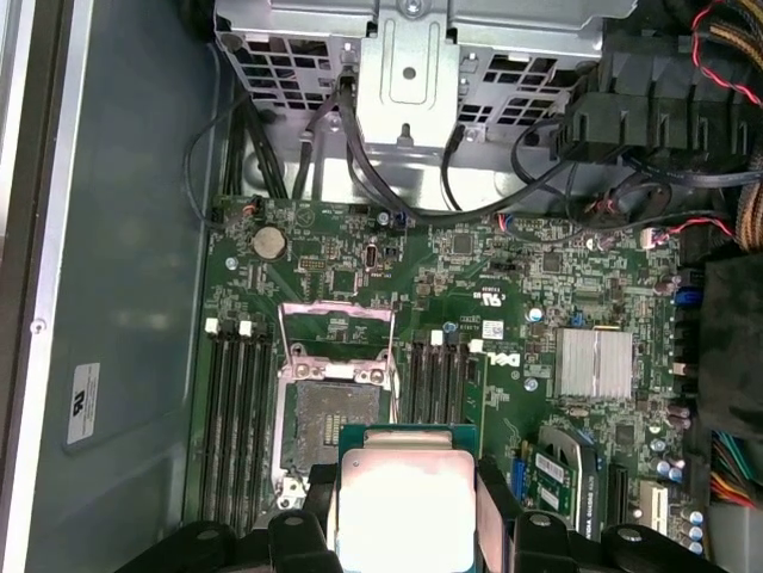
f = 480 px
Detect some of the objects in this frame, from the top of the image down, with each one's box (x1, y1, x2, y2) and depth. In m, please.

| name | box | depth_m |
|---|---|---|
| red wire | [691, 0, 762, 105] | 0.219 |
| black cable | [182, 93, 249, 230] | 0.266 |
| black cable | [292, 93, 336, 201] | 0.322 |
| black cable | [510, 118, 564, 197] | 0.295 |
| black cable | [440, 124, 465, 211] | 0.314 |
| black cable | [624, 155, 763, 189] | 0.225 |
| green motherboard | [185, 199, 681, 537] | 0.300 |
| silver heatsink | [556, 328, 633, 399] | 0.289 |
| black memory slot | [247, 337, 272, 530] | 0.293 |
| black memory slot | [200, 338, 225, 519] | 0.293 |
| black memory slot | [204, 339, 231, 520] | 0.294 |
| black memory slot | [213, 340, 240, 520] | 0.292 |
| black memory slot | [219, 340, 246, 524] | 0.291 |
| black memory slot | [228, 341, 254, 532] | 0.288 |
| black memory slot | [407, 343, 424, 423] | 0.293 |
| black memory slot | [447, 345, 467, 424] | 0.291 |
| black memory slot | [433, 345, 455, 424] | 0.292 |

